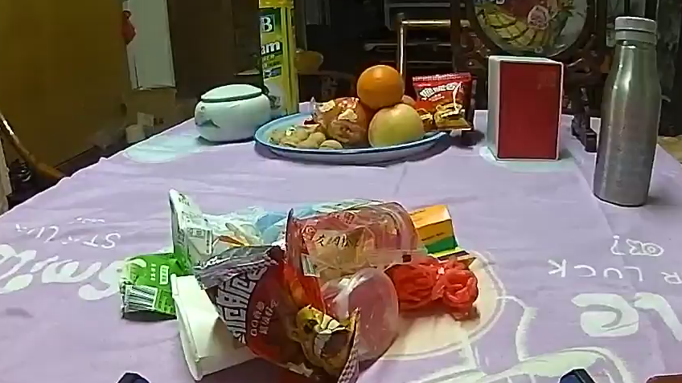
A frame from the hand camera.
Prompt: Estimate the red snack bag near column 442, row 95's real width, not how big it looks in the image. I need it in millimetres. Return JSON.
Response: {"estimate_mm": 83}

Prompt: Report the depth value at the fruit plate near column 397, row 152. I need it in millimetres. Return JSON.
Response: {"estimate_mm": 677}

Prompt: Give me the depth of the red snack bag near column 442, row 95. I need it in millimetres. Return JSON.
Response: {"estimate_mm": 748}

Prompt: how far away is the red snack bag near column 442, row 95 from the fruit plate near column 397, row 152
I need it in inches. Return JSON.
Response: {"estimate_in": 5.9}

